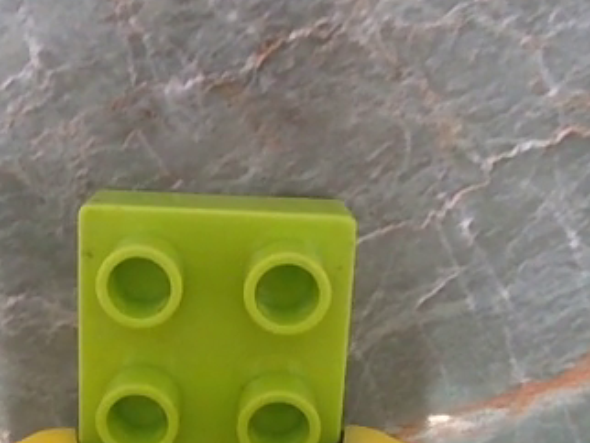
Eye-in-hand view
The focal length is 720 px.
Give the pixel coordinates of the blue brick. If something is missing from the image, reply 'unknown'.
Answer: unknown
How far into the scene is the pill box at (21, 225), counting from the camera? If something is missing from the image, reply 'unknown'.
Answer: unknown
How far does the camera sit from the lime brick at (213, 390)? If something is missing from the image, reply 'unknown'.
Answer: Looks like 8.3 centimeters.
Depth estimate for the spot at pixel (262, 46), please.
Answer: I'd say 8.6 centimeters.
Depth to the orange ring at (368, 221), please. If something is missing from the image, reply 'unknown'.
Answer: unknown
